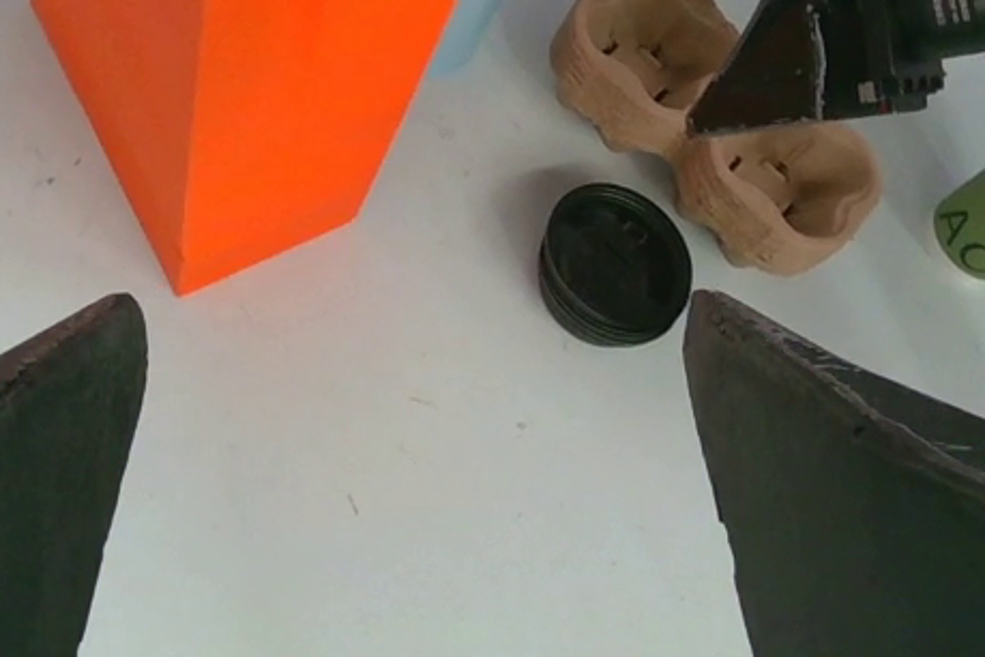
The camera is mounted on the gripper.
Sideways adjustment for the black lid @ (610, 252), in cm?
right by 11.4 centimetres
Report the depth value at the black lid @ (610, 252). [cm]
55.2 centimetres
